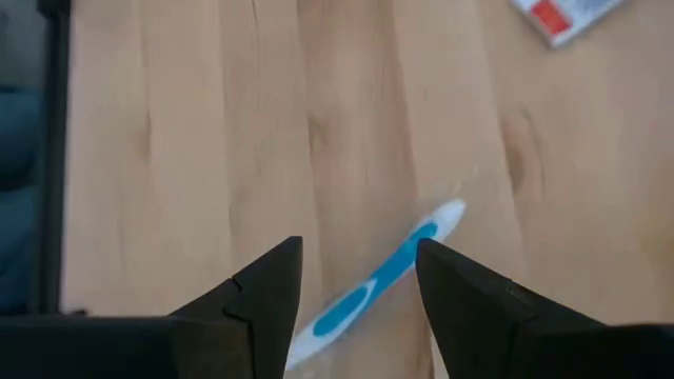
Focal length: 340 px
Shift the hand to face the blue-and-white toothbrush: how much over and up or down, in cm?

1.4 centimetres to the left / 5.2 centimetres down

